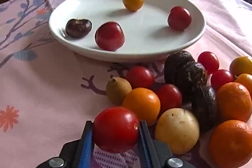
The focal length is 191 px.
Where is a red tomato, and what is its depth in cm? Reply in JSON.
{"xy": [116, 129], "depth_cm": 10.8}
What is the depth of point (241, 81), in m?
0.18
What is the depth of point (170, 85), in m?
0.19
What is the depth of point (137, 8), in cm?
34.2
